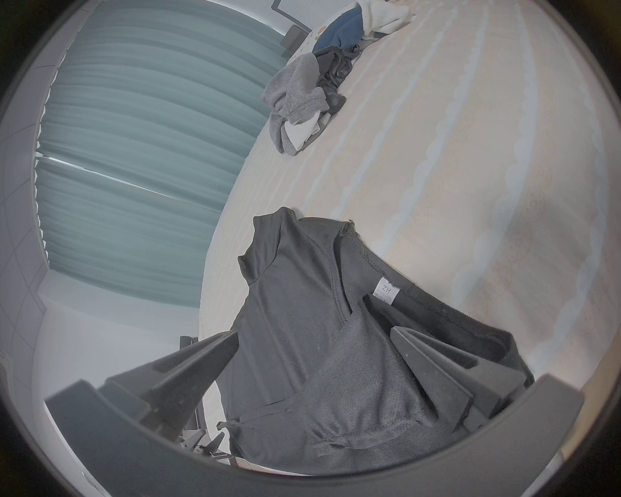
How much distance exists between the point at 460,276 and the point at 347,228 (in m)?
0.12

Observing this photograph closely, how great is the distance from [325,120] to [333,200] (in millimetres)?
195

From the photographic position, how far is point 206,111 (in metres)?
0.96

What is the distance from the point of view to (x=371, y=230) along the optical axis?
15.9cm

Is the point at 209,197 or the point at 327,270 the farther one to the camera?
the point at 209,197

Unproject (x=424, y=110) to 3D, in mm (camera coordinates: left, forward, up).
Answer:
(-127, 128, 152)

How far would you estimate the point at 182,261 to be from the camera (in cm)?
173.0

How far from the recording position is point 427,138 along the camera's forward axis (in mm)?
126

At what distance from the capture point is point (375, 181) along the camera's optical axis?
0.17 meters

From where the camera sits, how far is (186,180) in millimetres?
1219

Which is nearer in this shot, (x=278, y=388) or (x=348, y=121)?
(x=278, y=388)

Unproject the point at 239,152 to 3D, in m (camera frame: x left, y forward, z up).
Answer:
(0.608, 1.274, 0.831)

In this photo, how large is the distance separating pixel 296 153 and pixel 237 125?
1260mm

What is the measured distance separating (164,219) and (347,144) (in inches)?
73.59

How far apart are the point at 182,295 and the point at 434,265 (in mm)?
2894

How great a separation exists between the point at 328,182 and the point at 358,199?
70mm

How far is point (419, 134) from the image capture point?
0.436 ft

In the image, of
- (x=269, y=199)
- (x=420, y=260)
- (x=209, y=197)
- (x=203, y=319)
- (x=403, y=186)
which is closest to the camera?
(x=420, y=260)

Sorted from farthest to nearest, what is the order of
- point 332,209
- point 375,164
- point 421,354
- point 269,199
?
point 269,199 > point 332,209 > point 375,164 > point 421,354

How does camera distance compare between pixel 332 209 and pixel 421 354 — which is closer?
pixel 421 354

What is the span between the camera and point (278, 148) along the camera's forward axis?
40.5 cm

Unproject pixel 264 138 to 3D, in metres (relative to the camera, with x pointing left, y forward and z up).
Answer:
(0.239, 0.773, 0.577)

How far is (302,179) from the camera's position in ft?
0.96
